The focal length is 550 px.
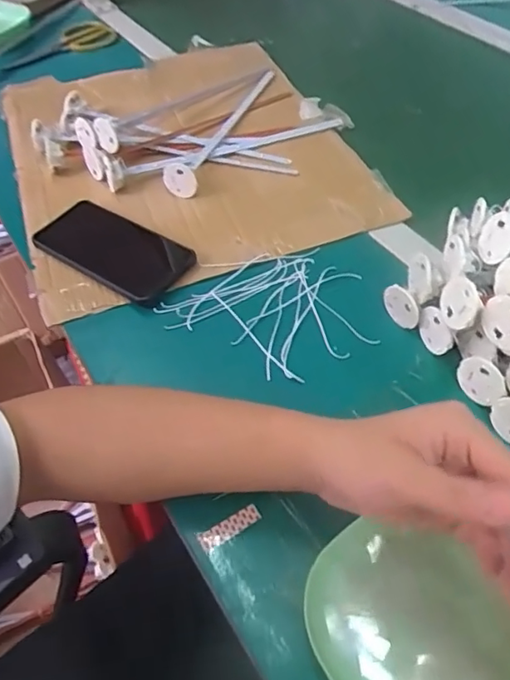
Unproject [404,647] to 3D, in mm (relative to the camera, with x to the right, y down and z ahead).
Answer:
(87, 180, 320)

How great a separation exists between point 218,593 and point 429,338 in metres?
0.256

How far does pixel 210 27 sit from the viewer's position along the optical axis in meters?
1.181

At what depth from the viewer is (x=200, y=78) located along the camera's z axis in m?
0.800

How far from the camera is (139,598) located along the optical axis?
24.30 inches

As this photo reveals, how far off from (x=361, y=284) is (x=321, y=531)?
228 millimetres

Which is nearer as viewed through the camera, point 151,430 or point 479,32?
point 151,430

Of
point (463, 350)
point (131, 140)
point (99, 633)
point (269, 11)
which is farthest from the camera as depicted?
point (269, 11)

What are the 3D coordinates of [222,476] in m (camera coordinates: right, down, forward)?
(-0.020, 0.085, 0.339)

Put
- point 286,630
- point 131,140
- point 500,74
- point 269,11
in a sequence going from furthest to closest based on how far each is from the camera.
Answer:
point 269,11
point 500,74
point 131,140
point 286,630

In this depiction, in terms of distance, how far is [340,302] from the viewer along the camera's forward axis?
1.630ft

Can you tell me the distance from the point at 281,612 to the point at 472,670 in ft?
0.368

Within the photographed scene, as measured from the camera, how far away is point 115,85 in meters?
0.770

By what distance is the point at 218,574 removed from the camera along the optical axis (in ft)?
1.169

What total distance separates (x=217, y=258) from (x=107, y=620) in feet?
1.383

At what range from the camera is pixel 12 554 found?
0.496 meters

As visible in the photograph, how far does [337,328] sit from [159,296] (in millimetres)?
168

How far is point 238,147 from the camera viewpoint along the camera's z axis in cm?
66.6

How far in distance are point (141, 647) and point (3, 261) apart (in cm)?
92.8

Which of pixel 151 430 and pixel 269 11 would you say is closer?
pixel 151 430

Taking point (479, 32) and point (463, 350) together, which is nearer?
point (463, 350)

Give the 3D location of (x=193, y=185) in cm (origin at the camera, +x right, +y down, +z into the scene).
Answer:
(-6.8, -17.0, 60.4)

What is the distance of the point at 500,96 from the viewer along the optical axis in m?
0.713
